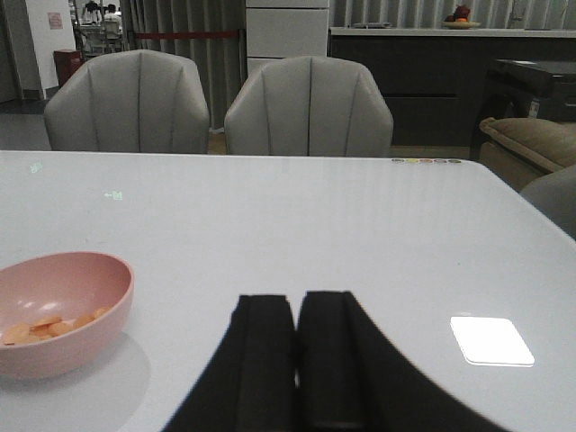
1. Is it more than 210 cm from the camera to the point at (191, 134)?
no
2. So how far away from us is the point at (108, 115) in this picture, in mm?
1390 mm
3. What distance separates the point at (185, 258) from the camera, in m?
0.528 m
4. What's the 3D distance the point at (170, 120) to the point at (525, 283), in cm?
113.3 cm
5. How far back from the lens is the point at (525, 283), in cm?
49.1 cm
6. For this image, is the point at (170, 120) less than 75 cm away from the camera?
no
